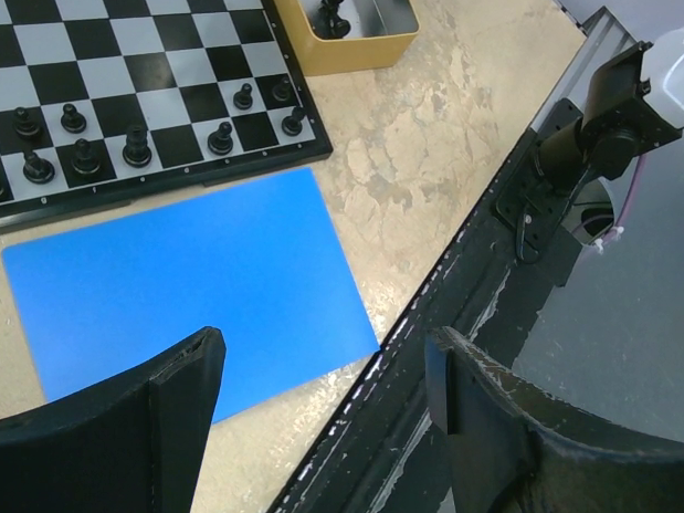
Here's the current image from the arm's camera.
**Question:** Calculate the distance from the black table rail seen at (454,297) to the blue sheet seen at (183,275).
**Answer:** Close to 23.4 cm.

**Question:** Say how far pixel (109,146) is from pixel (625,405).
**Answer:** My estimate is 52.4 cm.

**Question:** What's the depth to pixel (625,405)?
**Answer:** Approximately 46.9 cm.

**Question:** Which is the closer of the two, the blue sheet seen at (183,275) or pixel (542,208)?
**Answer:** That would be the blue sheet seen at (183,275).

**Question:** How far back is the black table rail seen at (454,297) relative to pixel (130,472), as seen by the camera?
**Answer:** The black table rail seen at (454,297) is 34.5 cm farther back.

